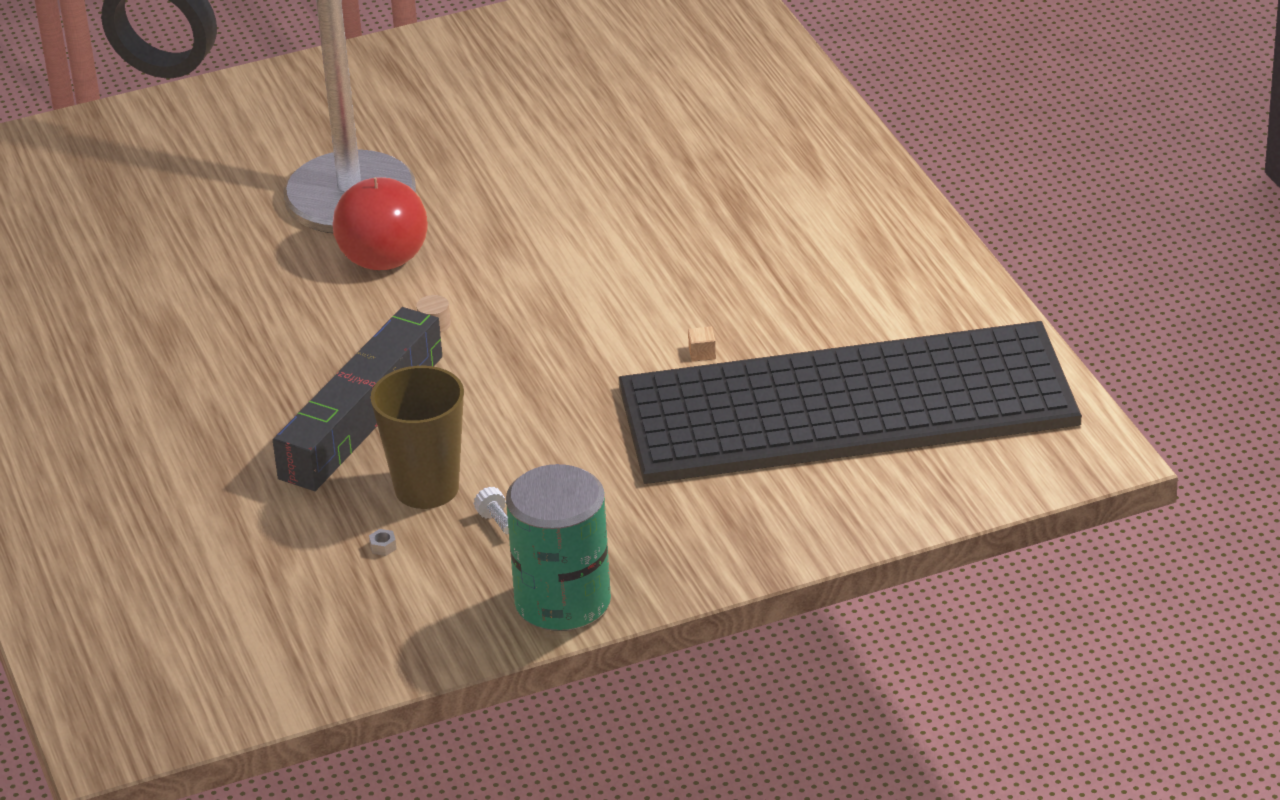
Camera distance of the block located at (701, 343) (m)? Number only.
2.97

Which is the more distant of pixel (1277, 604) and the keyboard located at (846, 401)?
pixel (1277, 604)

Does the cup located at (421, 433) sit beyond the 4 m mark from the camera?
no

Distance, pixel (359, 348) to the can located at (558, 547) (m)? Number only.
0.42

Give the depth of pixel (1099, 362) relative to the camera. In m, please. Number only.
4.07

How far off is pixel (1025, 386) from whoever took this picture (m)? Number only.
2.91

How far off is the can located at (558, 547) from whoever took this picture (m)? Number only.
2.66

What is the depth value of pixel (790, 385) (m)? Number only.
2.92

